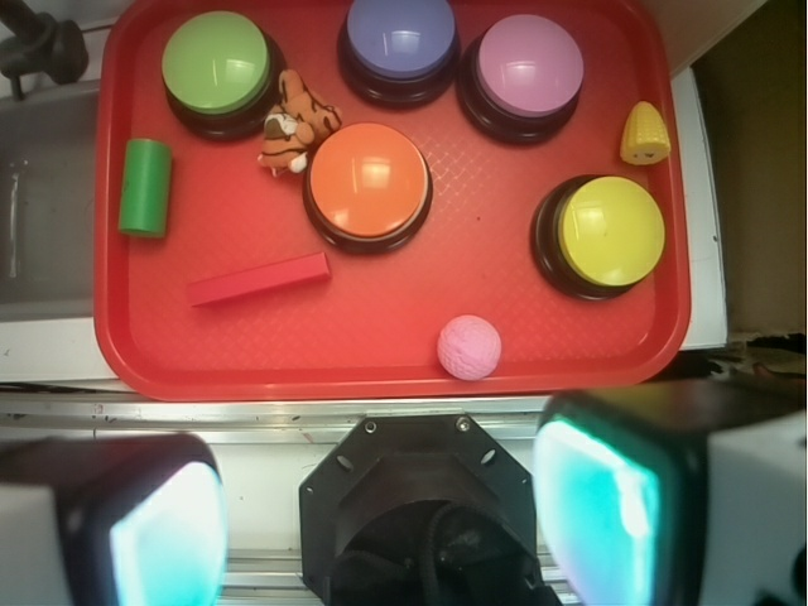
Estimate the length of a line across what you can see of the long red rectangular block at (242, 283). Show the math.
Physical span ≈ 8.9 cm
Opposite edges: (189, 295), (328, 265)
Span in pixels = √((328 - 189)² + (295 - 265)²) = 142 px
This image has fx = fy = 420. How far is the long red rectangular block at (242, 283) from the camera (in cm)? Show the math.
Depth = focal length × physical span / span in pixels = 420 × 8.9 / 142 = 26.3 cm
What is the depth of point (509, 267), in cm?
28.8
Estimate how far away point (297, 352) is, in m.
0.284
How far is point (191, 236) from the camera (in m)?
0.285
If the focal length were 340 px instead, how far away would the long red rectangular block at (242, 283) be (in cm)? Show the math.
Depth = focal length × physical span / span in pixels = 340 × 8.9 / 142 = 21.3 cm
